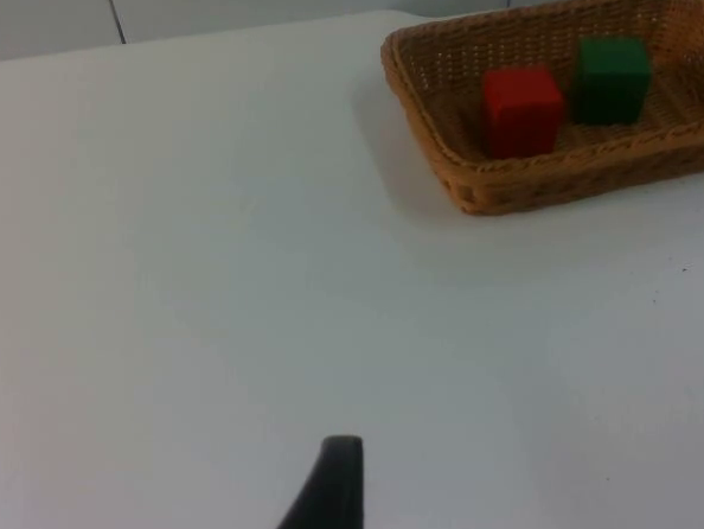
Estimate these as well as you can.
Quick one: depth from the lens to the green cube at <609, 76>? Looks like 22.3 inches.
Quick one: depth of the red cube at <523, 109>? Looks like 21.4 inches.
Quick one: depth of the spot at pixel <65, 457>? Looks like 17.0 inches.
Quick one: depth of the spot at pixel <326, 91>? Looks like 26.3 inches.
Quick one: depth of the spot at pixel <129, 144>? Looks like 24.7 inches.
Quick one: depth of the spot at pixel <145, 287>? Looks like 20.4 inches.
